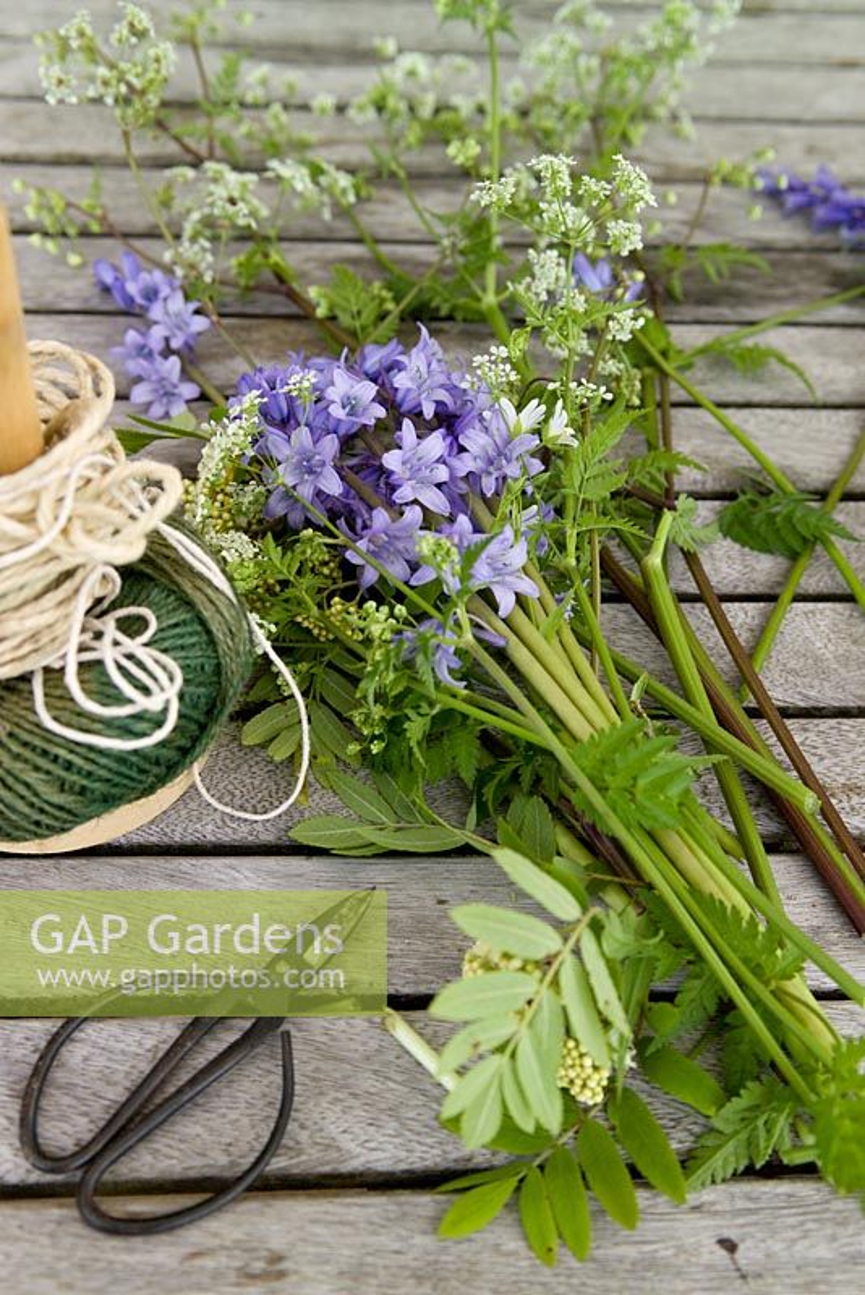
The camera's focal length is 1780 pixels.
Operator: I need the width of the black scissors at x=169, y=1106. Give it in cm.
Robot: Just about 7.5 cm.
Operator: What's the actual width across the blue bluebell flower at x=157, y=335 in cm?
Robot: Maybe 4.3 cm.
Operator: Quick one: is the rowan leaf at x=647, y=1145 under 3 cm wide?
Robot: yes
